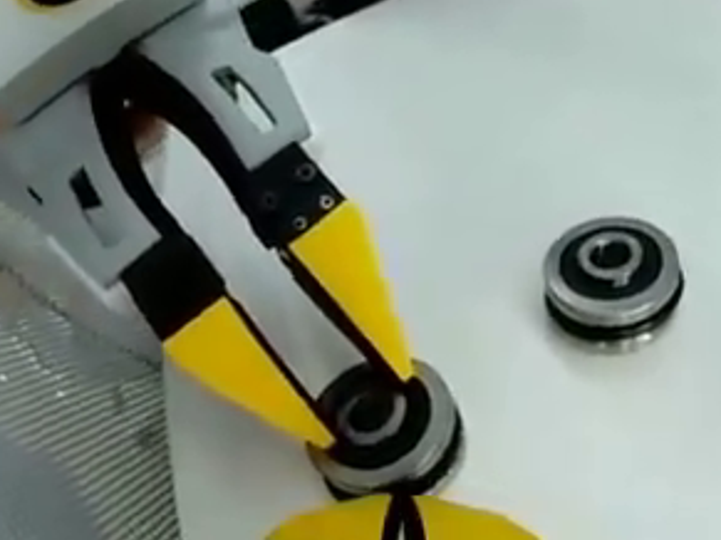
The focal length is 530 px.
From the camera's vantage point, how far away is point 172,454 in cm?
17.7

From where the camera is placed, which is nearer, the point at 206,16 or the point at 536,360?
the point at 206,16

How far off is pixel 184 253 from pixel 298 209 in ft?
0.105

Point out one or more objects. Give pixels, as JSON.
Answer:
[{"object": "dark ring", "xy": [439, 447]}]

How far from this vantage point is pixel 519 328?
0.531 ft

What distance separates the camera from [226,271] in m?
0.252

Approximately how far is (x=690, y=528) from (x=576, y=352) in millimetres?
65

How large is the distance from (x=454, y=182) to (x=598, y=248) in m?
0.101

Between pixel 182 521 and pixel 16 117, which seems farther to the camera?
pixel 182 521

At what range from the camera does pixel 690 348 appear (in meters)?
0.130

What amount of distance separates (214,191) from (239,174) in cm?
20.2

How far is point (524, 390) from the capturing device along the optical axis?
0.145 metres

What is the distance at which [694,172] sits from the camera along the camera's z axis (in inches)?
7.06

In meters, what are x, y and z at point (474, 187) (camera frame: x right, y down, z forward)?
(0.051, -0.037, 0.227)

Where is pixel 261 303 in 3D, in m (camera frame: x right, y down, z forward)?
(-0.043, 0.015, 0.222)

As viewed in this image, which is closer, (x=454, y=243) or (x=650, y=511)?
(x=650, y=511)

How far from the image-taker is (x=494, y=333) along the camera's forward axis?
0.165 m

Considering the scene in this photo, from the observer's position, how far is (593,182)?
0.199 meters
